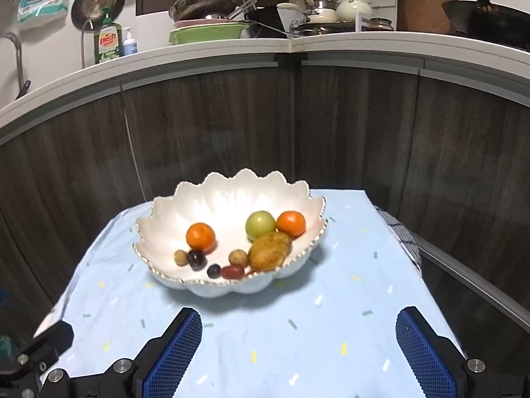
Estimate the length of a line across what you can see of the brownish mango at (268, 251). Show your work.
Physical size ≈ 5.7 cm
Edge pixels: (249, 251), (290, 251)
Size in the image = 290 - 249 = 41 px
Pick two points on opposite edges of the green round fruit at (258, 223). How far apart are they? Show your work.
Physical size ≈ 4.7 cm
Edge pixels: (245, 230), (273, 217)
Size in the image = √((273 - 245)² + (230 - 217)²) = 31 px
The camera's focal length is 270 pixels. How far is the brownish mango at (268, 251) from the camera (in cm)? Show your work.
Depth = focal length · physical size / size in the image = 270 · 5.7 / 41 = 37.5 cm
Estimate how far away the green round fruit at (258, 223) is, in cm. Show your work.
Depth = focal length · physical size / size in the image = 270 · 4.7 / 31 = 40.9 cm
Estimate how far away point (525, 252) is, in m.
0.310
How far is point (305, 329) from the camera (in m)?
0.291
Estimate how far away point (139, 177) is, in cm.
53.9
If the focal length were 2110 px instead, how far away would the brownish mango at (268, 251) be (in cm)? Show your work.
Depth = focal length · physical size / size in the image = 2110 · 5.7 / 41 = 293.3 cm
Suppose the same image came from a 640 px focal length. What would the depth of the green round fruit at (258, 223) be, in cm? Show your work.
Depth = focal length · physical size / size in the image = 640 · 4.7 / 31 = 97.0 cm
